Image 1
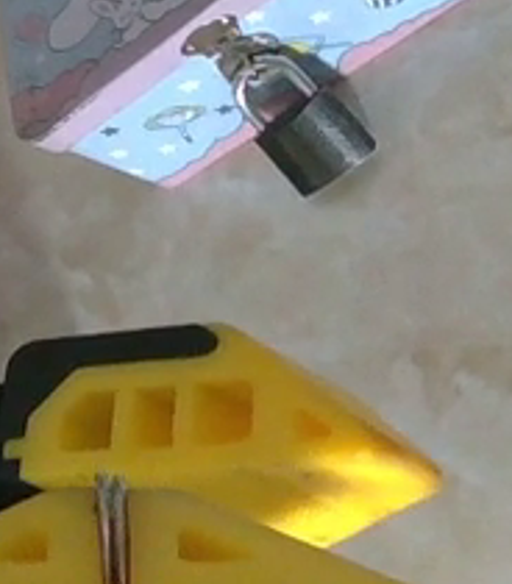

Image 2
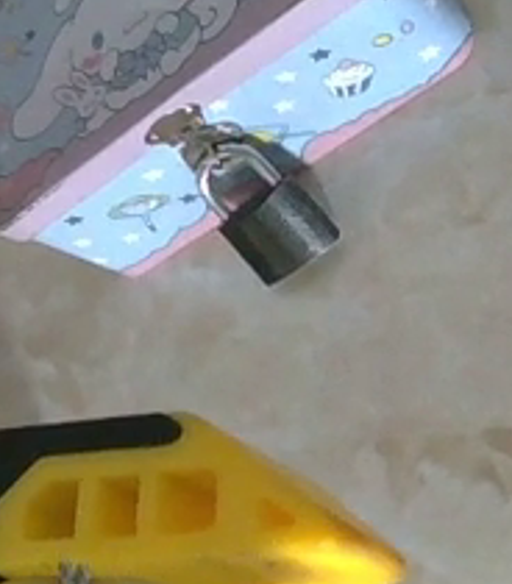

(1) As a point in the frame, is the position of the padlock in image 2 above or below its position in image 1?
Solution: below
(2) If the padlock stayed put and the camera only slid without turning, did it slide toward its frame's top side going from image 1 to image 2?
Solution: yes
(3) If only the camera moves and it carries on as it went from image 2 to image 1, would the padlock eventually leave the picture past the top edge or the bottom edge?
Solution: the top edge
